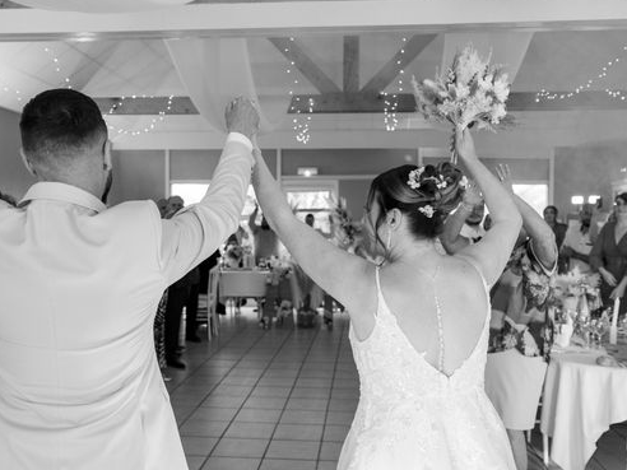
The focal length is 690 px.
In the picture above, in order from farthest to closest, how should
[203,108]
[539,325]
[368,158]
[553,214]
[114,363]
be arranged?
[368,158]
[553,214]
[203,108]
[539,325]
[114,363]

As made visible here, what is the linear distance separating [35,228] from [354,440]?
998mm

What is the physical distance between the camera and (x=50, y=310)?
1200 millimetres

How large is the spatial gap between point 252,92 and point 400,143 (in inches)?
234

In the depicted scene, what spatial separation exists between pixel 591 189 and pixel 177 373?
5.46 m

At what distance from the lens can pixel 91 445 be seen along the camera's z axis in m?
1.25

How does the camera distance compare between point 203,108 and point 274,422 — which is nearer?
point 274,422

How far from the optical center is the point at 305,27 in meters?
4.89

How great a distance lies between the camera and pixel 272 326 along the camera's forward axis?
9.20 m

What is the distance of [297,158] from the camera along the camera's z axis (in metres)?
12.3

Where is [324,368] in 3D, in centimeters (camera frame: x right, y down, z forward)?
(10, 128, 659)

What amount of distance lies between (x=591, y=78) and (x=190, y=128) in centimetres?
711

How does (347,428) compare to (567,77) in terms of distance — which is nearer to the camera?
(347,428)

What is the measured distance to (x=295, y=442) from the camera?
4350mm

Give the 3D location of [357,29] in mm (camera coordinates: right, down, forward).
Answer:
(310, -1451, 4935)

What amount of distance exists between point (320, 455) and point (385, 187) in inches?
109

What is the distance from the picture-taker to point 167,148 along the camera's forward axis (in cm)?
1224

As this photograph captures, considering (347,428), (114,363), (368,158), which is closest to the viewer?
(114,363)

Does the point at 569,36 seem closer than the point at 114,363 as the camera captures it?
No

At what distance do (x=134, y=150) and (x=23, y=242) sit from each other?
11520 mm

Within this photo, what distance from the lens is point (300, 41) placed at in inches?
249

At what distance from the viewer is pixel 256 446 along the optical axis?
14.0ft

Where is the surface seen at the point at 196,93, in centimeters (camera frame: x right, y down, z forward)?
(-97, -118, 578)
